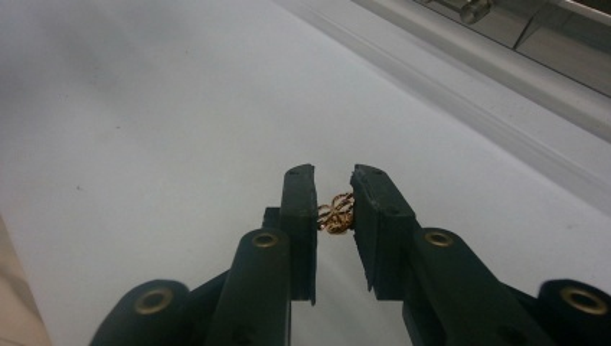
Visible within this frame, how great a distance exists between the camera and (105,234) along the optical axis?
0.156m

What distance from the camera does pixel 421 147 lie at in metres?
0.166

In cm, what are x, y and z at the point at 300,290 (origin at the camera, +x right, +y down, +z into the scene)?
(-0.1, 2.6, 6.8)

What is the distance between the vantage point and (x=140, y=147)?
0.595 feet

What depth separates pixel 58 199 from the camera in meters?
0.168

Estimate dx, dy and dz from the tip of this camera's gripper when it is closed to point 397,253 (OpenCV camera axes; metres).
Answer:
(0.011, 0.011, -0.044)

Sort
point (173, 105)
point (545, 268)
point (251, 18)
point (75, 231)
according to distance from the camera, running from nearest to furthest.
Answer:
point (545, 268) < point (75, 231) < point (173, 105) < point (251, 18)

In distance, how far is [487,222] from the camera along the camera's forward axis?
143mm

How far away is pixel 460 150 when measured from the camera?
6.41 inches

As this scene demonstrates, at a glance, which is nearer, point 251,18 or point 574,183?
point 574,183

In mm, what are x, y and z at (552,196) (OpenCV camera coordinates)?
(117, 11, 147)

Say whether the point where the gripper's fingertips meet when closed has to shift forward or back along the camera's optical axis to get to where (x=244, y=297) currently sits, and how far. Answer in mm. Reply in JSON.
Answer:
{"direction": "back", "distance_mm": 64}

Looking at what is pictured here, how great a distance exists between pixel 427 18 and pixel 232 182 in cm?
17.5

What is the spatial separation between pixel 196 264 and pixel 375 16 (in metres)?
0.199

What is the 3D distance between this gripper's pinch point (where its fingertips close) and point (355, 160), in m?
0.058

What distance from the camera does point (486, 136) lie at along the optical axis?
0.166m

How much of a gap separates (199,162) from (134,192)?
0.122 ft

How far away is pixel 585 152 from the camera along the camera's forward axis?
15.6 cm

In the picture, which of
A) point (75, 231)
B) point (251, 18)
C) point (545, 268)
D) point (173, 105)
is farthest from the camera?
point (251, 18)

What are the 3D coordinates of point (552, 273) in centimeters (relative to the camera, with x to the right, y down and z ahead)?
(10.4, 4.2, 13.0)

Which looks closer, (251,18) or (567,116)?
(567,116)

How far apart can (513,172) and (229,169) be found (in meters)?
0.145

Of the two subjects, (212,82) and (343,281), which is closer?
(343,281)

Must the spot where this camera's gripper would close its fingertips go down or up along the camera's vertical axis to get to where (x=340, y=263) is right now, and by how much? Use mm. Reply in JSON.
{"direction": "down", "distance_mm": 34}

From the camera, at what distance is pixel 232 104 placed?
0.629ft

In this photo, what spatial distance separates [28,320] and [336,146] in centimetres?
16.5
